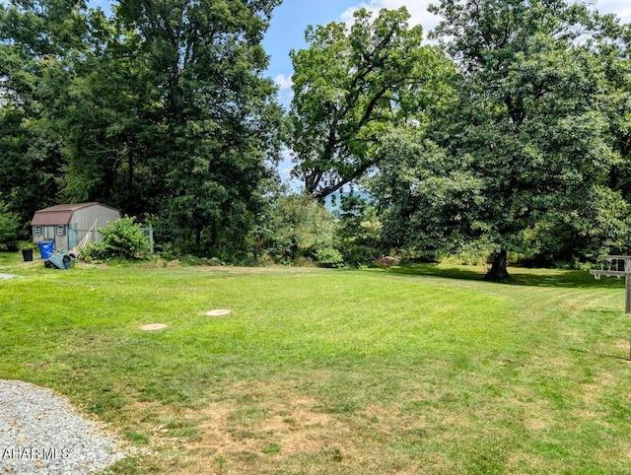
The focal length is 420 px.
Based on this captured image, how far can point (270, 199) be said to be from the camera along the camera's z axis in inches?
862

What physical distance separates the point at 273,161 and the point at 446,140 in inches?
353

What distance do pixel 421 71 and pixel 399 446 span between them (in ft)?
77.7

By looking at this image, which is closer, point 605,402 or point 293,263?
point 605,402

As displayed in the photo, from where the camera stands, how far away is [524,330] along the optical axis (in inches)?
307

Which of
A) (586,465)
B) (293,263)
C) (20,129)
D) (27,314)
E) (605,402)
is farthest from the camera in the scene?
(20,129)

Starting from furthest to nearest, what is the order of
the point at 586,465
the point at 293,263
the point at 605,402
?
the point at 293,263 → the point at 605,402 → the point at 586,465

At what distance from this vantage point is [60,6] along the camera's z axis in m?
21.0

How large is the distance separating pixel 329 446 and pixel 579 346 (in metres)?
5.27

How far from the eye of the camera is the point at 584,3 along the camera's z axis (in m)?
18.2

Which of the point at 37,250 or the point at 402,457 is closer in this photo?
the point at 402,457

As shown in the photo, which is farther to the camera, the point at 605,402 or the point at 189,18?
the point at 189,18

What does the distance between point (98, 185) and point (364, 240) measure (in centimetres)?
1499

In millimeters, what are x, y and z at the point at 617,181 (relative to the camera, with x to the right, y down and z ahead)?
(14434, -2661, 19938)

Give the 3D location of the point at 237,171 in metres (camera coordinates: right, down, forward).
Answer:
(-3.86, -3.23, 20.58)

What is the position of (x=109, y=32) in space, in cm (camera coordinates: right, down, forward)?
(-1093, -1093, 2219)

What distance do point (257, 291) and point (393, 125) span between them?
1706 centimetres

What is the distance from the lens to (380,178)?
61.4 ft

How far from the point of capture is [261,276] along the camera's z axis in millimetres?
14805

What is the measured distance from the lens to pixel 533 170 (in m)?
15.9

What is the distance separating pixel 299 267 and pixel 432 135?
8.61 meters

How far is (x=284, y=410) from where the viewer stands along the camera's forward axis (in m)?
4.32

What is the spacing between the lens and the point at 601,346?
268 inches
